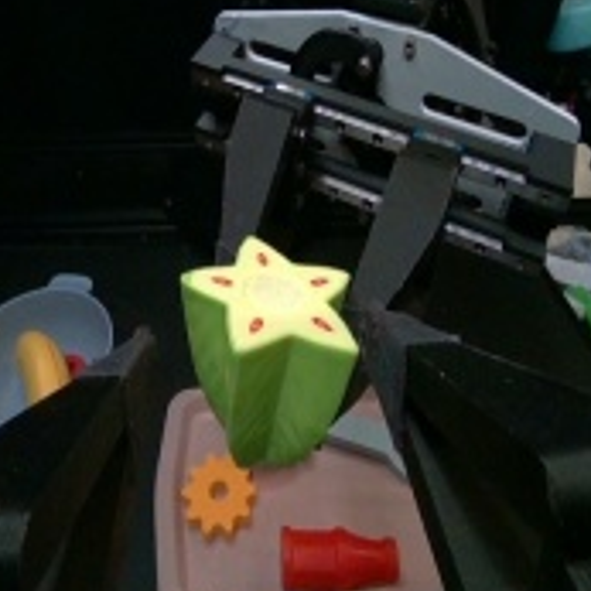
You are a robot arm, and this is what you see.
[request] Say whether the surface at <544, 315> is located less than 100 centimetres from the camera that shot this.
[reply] yes
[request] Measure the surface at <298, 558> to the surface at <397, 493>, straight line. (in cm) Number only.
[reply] 10.2
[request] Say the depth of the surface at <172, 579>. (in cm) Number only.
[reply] 34.7
